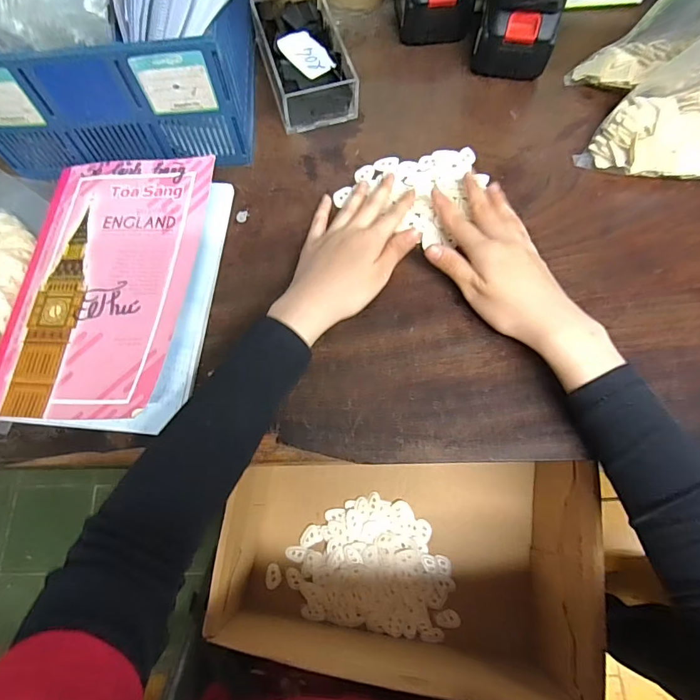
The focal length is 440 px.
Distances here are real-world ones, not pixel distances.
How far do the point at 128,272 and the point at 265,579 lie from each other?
355 millimetres

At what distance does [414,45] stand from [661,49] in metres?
0.256

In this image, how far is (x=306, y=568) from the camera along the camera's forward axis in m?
0.482

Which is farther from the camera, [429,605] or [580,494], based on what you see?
[429,605]

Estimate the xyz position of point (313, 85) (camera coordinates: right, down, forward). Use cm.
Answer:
(-3.8, -26.9, 45.1)

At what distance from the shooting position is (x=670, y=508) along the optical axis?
0.962 feet

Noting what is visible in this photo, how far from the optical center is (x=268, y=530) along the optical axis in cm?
49.9

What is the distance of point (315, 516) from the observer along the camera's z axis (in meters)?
0.504

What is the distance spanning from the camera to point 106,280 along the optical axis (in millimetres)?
368

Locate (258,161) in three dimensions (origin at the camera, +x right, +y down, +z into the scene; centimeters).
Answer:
(-9.6, -19.6, 45.8)

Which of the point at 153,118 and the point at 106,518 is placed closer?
the point at 106,518

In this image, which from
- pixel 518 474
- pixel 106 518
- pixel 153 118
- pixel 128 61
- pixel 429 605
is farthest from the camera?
pixel 518 474

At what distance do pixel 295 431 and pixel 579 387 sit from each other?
219 mm

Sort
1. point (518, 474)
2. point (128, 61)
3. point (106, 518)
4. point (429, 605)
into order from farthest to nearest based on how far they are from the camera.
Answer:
point (518, 474), point (429, 605), point (128, 61), point (106, 518)

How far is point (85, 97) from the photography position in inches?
14.59

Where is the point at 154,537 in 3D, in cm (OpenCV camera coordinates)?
(-13.2, 12.6, 28.5)

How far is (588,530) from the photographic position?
400mm

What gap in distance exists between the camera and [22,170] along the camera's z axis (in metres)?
0.433

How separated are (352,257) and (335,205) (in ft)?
0.329

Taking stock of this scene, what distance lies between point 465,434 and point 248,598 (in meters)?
0.308

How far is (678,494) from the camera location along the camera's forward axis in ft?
0.952

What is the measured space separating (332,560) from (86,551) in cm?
27.7

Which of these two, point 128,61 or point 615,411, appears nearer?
point 615,411
